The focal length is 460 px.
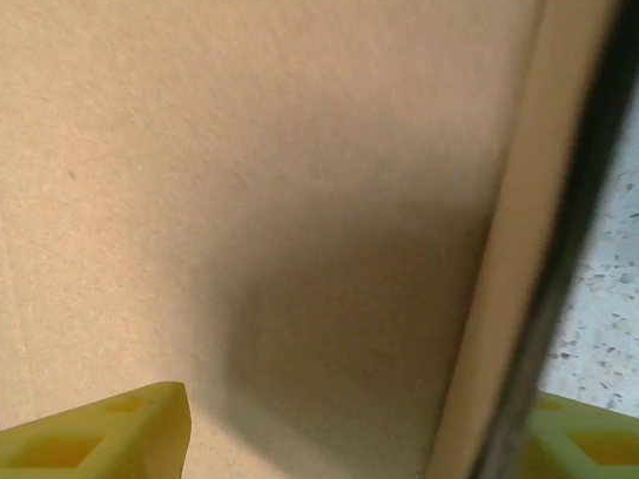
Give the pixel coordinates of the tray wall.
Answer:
(527, 299)

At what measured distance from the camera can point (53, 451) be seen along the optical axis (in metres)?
0.072

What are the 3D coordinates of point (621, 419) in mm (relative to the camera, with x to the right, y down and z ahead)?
(47, 28, 71)

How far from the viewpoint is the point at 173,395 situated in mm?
86

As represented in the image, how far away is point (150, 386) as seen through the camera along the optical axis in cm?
8.7

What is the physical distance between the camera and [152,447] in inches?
3.03

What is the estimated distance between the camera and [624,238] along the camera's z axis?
0.515 feet

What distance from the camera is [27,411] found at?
0.499ft

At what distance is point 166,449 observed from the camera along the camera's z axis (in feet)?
0.272

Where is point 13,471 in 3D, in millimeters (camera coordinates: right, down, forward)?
(-40, 31, 61)

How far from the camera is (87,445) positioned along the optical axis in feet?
0.234
